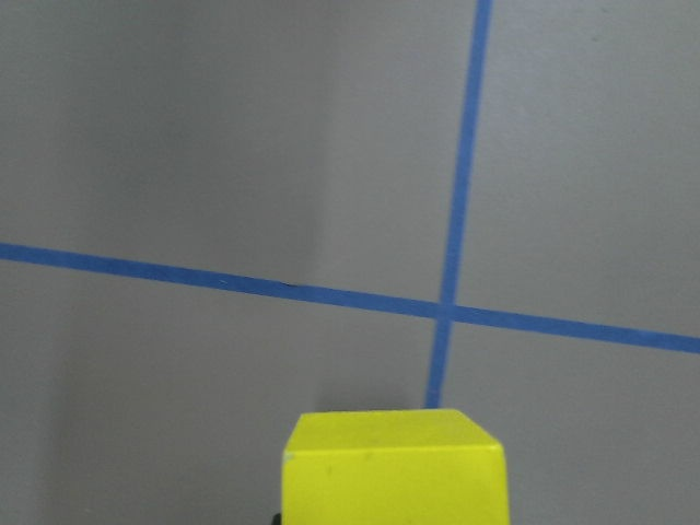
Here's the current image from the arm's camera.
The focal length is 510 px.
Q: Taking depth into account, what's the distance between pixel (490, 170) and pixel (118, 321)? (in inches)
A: approx. 9.6 inches
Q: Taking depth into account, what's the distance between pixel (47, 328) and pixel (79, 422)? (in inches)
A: approx. 2.3 inches
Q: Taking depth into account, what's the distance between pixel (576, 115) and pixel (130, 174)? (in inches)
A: approx. 10.9 inches
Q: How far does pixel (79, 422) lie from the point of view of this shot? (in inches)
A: approx. 11.9 inches
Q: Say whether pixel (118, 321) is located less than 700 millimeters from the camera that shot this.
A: yes
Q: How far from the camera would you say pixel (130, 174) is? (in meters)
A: approx. 0.309 meters
